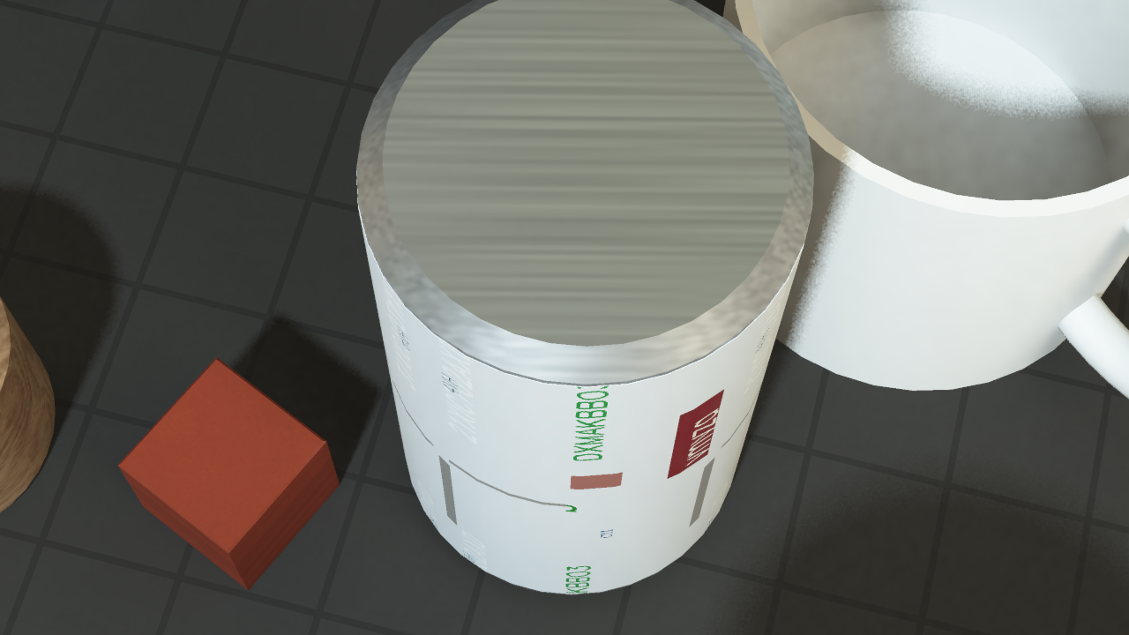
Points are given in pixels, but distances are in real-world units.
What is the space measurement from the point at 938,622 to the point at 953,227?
0.090 meters

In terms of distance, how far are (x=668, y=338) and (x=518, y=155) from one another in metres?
0.035

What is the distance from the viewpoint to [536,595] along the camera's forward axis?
37.8 cm

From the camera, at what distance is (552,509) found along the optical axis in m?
0.323

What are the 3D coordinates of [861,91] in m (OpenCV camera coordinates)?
(0.063, -0.048, 0.417)

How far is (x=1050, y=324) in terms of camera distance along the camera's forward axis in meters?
0.375

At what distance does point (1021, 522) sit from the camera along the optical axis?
0.385 metres

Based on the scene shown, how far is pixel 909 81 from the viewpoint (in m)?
0.418

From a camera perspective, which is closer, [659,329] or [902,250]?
[659,329]

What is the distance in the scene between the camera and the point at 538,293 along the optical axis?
10.61 inches

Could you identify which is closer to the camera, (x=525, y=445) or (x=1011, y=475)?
(x=525, y=445)

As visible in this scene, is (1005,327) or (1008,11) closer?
(1005,327)

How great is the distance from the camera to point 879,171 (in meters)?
0.324

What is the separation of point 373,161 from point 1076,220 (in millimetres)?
122

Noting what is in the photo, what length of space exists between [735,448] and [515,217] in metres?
0.085

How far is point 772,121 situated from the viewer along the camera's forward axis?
280 mm

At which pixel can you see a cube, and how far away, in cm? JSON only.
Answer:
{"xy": [231, 473], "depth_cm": 35.8}

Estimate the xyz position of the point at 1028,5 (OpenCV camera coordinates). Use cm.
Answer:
(9.7, -6.5, 40.9)
